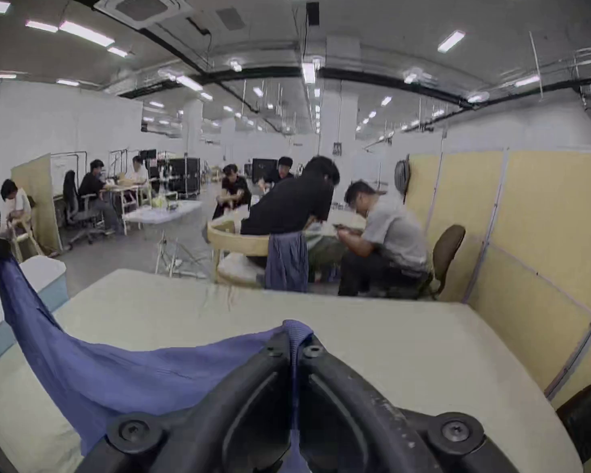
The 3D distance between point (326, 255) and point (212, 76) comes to 6.17 metres.
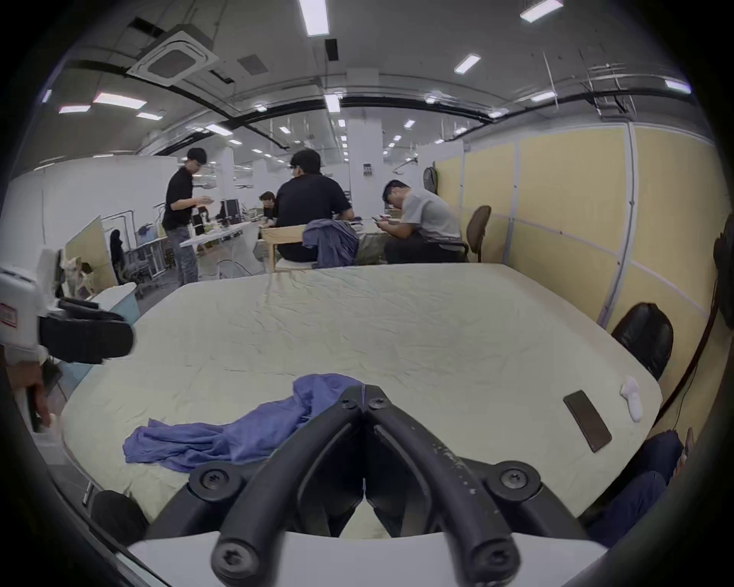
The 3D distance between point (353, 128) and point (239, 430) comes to 7.13 metres.
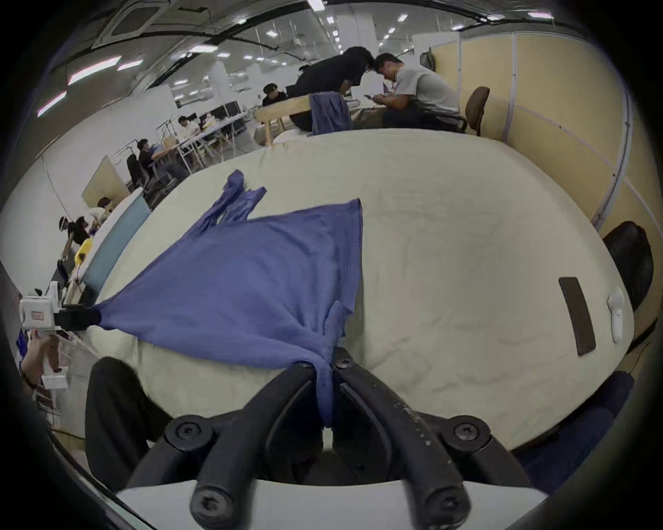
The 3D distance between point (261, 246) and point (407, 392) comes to 0.35 metres.
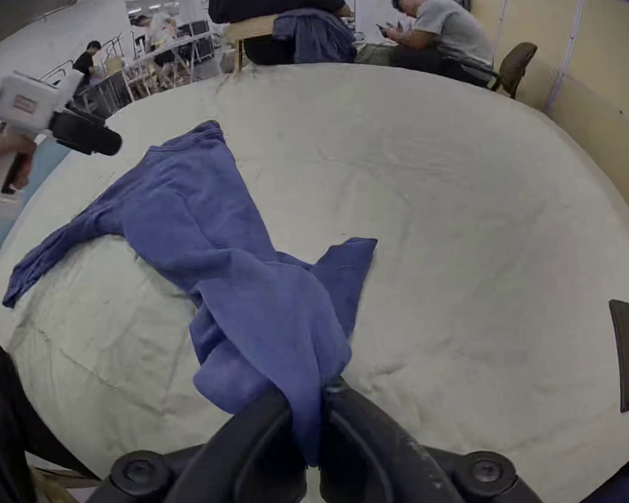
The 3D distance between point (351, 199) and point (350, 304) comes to 0.13 metres.
